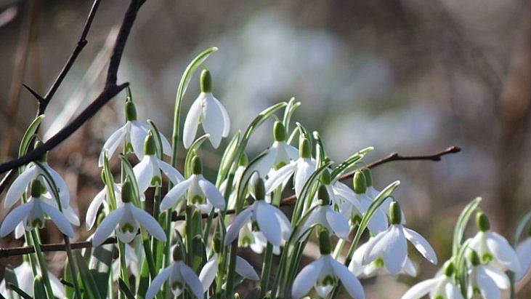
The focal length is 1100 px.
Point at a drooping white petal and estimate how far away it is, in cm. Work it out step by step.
Position in the image: (192, 121)
Edges: (184, 147), (200, 92)
Size in pixels = sqrt((200 - 184)^2 + (147 - 92)^2) = 57 px
Real size: about 2.0 cm
Depth = focal length * real size / size in pixels = 1100 * 2.0 / 57 = 38.6 cm
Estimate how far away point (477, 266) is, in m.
0.435
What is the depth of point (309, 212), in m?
0.357
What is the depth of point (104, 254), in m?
0.432
